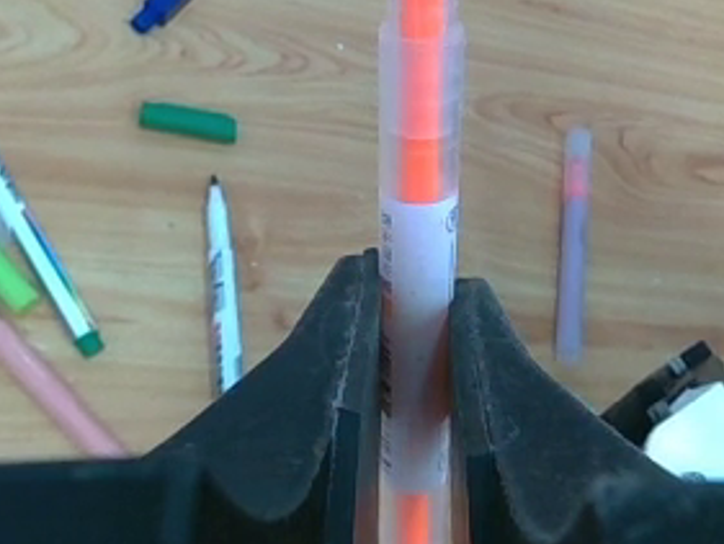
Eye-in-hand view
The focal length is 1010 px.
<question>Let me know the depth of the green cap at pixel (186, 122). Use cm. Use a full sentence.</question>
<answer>From the viewpoint of this photo, the green cap at pixel (186, 122) is 43.5 centimetres away.</answer>
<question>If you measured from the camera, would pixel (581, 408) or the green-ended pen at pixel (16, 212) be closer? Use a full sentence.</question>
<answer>Of pixel (581, 408) and the green-ended pen at pixel (16, 212), nearest the camera position is pixel (581, 408).</answer>
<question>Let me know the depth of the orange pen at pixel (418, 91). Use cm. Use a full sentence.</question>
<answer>The z-distance from the camera to the orange pen at pixel (418, 91) is 11.5 centimetres.</answer>
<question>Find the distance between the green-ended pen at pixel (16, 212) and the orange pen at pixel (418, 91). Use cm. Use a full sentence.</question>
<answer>A straight line from the green-ended pen at pixel (16, 212) to the orange pen at pixel (418, 91) would be 32.0 centimetres long.</answer>
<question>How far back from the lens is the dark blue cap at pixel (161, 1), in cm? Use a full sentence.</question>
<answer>The z-distance from the camera to the dark blue cap at pixel (161, 1) is 44.6 centimetres.</answer>
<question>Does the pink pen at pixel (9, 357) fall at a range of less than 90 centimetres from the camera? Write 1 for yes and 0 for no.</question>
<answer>1</answer>
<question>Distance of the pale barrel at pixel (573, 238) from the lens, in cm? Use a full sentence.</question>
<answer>Relative to the camera, the pale barrel at pixel (573, 238) sits at a depth of 46.9 centimetres.</answer>
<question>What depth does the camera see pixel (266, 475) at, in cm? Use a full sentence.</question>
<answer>From the lens, pixel (266, 475) is about 7.8 centimetres away.</answer>
